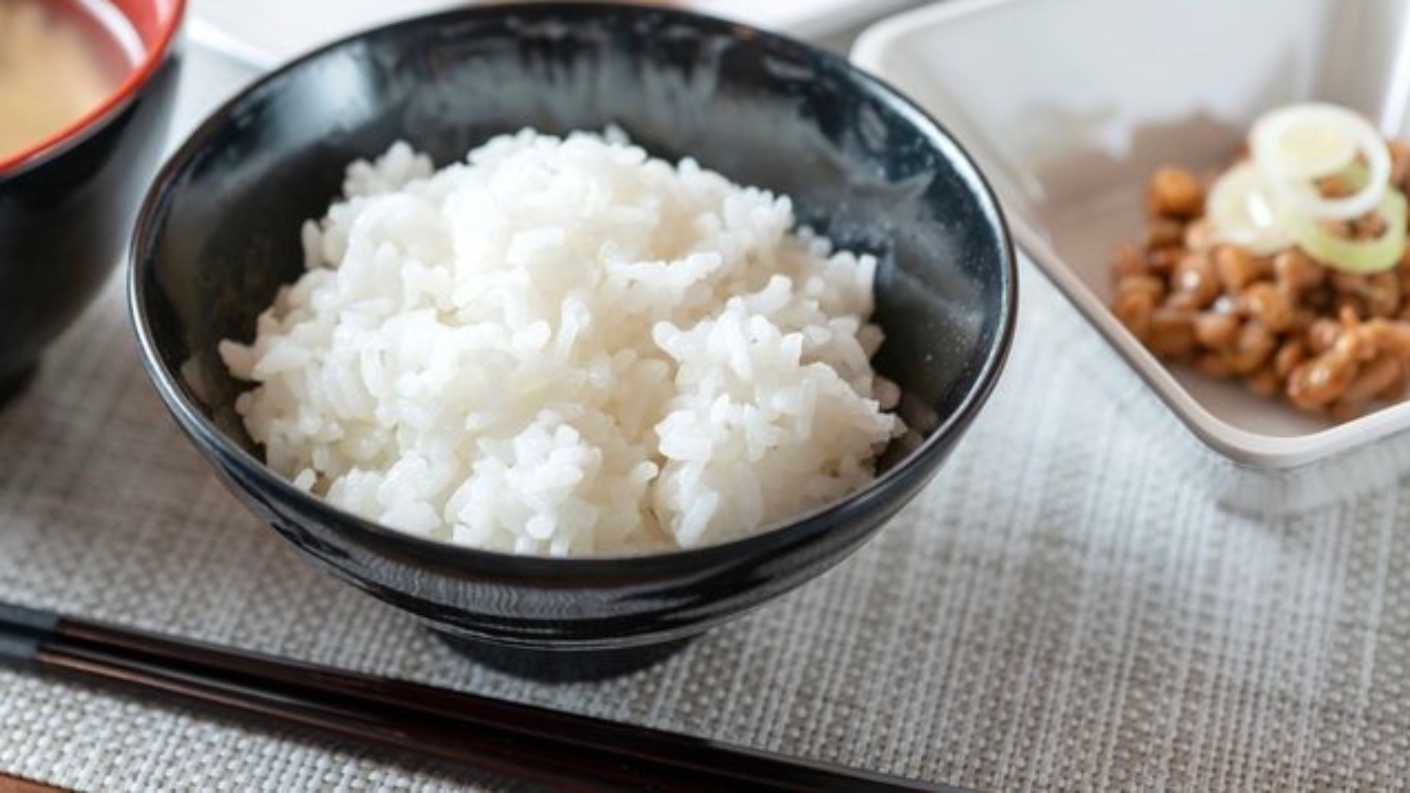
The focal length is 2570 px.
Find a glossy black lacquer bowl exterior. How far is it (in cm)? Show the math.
Position in the image: (671, 116)
Endpoints: (132, 276), (1011, 283)
Size in pixels = sqrt((1011 - 132)^2 + (283 - 276)^2) = 879 px
Real size: about 12.3 cm
Distance = focal length * real size / size in pixels = 2570 * 12.3 / 879 = 36.0 cm
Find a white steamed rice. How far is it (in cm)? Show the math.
Position in the image: (567, 349)
Endpoints: (227, 343), (893, 389)
Size in pixels = sqrt((893 - 227)^2 + (389 - 343)^2) = 668 px
Real size: about 8.8 cm
Distance = focal length * real size / size in pixels = 2570 * 8.8 / 668 = 33.9 cm
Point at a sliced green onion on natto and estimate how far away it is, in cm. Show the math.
Position in the image: (1295, 192)
Endpoints: (1220, 176), (1408, 207)
Size in pixels = sqrt((1408 - 1220)^2 + (207 - 176)^2) = 191 px
Real size: about 3.0 cm
Distance = focal length * real size / size in pixels = 2570 * 3.0 / 191 = 40.4 cm
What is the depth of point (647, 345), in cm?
34.3
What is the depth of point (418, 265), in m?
0.35
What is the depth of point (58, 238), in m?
0.36
